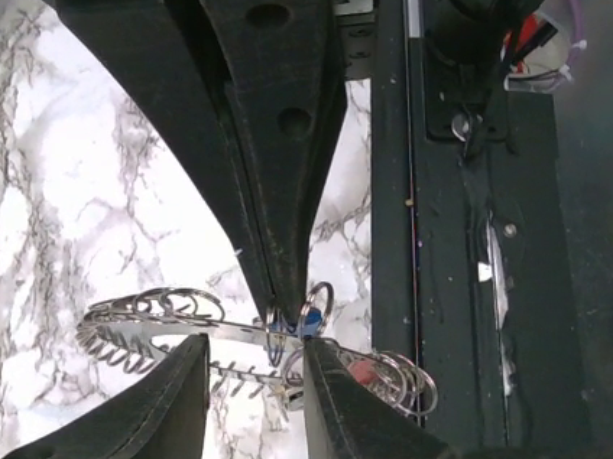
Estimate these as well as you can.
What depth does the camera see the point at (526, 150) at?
50.4 centimeters
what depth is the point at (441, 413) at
41.1 centimeters
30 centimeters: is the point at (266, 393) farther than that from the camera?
Yep
